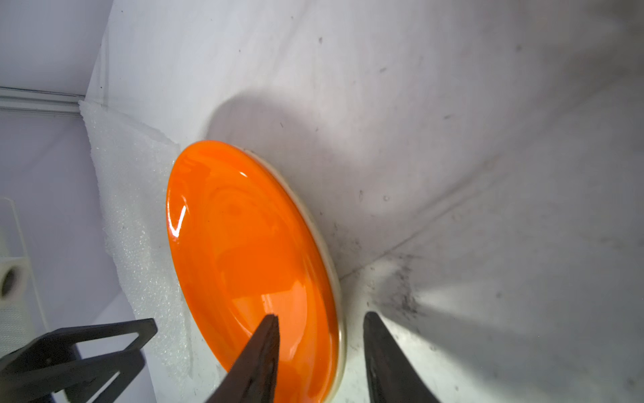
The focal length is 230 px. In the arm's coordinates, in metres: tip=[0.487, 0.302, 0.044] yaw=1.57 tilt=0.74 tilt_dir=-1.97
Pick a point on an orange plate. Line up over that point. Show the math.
Orange plate: pixel (249, 265)
Where the gripper would land: (321, 326)
Error right in the image ≈ -0.064 m
Error up in the image ≈ 0.003 m
Image right, in the arm's axes = (cos(yaw), sin(yaw)) = (cos(1.57), sin(1.57)) = (0.001, 1.000)
Image up, in the arm's axes = (-sin(yaw), cos(yaw)) = (-1.000, 0.001)
Move = error right × image right + error up × image up = -0.064 × (0.001, 1.000) + 0.003 × (-1.000, 0.001) = (-0.003, -0.064) m
New position = tip + move = (0.487, 0.302) + (-0.003, -0.064) = (0.484, 0.238) m
Length of the move = √((-0.003)² + (-0.064)²) = 0.064 m
Already lined up (within 0.02 m)? 0.064 ≥ 0.02, so no
